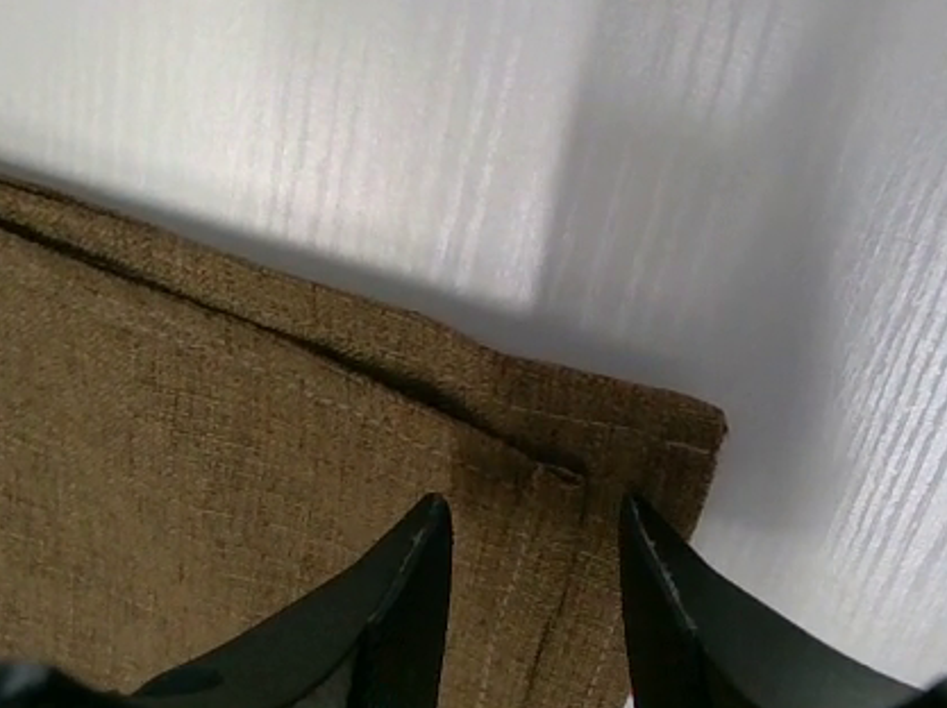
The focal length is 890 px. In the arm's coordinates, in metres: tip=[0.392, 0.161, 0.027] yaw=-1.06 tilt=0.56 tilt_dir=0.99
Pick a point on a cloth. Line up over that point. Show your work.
Cloth: pixel (105, 434)
Where the gripper would land: (544, 494)
Error right in the picture ≈ -0.095 m
Error up in the picture ≈ -0.001 m
Picture right, in the arm's axes = (cos(yaw), sin(yaw)) = (cos(-1.06), sin(-1.06)) = (0.489, -0.872)
Picture up, in the arm's axes = (-sin(yaw), cos(yaw)) = (0.872, 0.489)
Move = error right × picture right + error up × picture up = -0.095 × (0.489, -0.872) + (-0.001) × (0.872, 0.489) = (-0.047, 0.082) m
Target = tip + move = (0.392, 0.161) + (-0.047, 0.082) = (0.345, 0.243) m
Distance to move = √((-0.047)² + 0.082²) = 0.095 m
Already lined up (within 0.02 m)? 0.095 ≥ 0.02, so no
